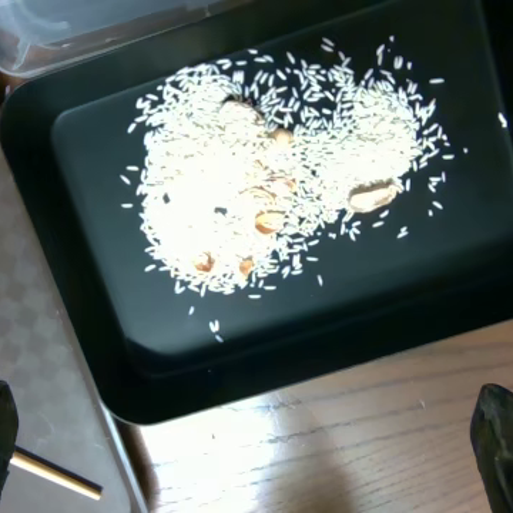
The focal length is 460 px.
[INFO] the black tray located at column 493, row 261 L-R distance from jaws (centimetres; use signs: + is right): 15.0
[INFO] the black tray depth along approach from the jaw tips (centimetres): 17.5
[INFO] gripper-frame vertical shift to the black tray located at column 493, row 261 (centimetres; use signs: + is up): -4.6
